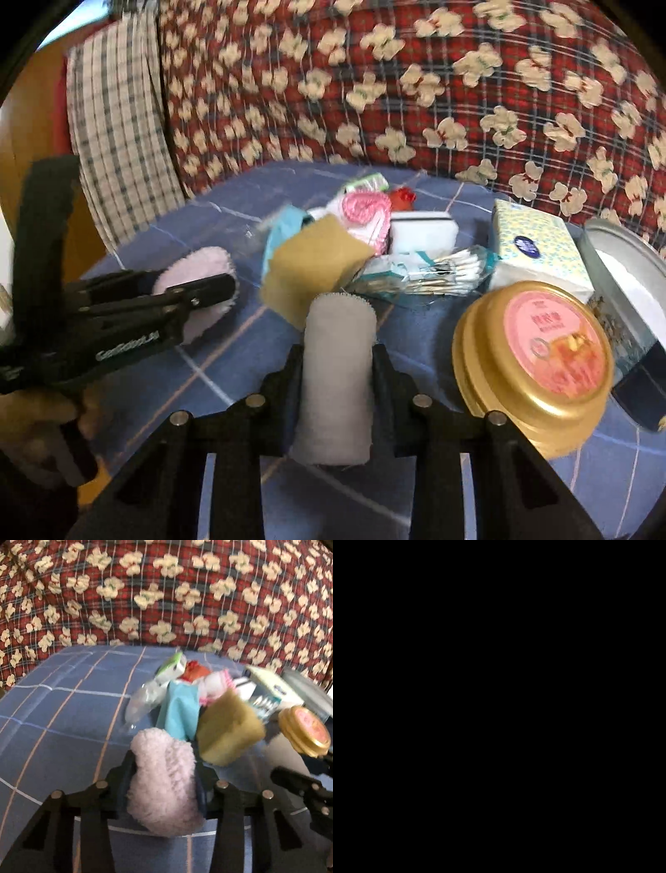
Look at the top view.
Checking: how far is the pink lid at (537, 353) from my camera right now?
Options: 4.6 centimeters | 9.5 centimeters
9.5 centimeters
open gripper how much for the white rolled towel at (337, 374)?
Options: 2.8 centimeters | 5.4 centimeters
2.8 centimeters
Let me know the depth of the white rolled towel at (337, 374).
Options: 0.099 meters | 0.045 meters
0.099 meters
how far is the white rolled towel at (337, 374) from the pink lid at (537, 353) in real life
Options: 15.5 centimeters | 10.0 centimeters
10.0 centimeters
